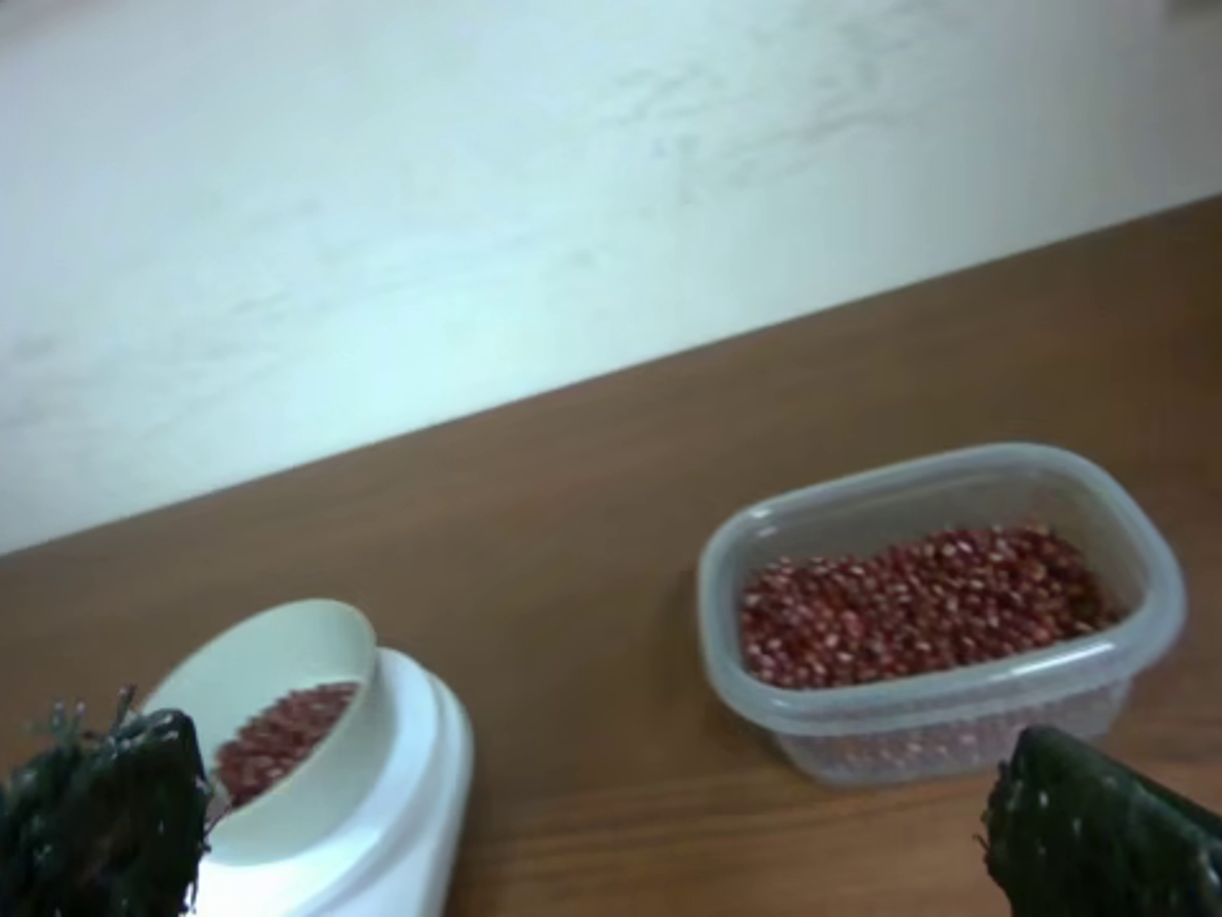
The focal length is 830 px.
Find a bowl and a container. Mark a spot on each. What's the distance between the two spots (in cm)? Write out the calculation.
Bowl: at (304, 645), depth ≈ 40.1 cm
Container: at (915, 727), depth ≈ 26.4 cm
Difference across the image ≈ 24.7 cm
Depth difference = 40.1 - 26.4 = 13.7 cm
Total distance = √(difference across the image² + depth difference²) = √(24.7² + 13.7²) = 28.2 cm
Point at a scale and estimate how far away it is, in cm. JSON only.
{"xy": [372, 874], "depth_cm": 33.0}
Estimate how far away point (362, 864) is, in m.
0.33
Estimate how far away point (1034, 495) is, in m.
0.33
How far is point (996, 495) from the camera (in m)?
0.34
